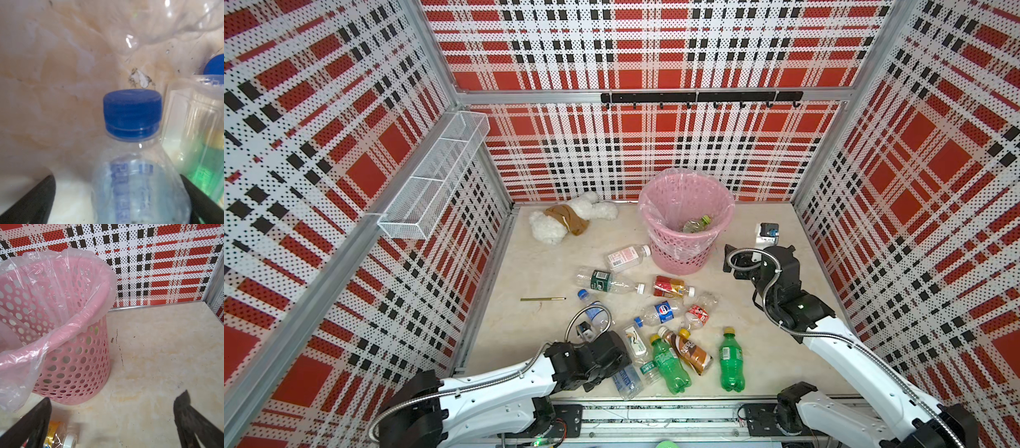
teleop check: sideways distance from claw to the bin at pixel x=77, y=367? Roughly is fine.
left: 5 cm
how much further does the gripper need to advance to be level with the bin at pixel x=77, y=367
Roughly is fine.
10 cm
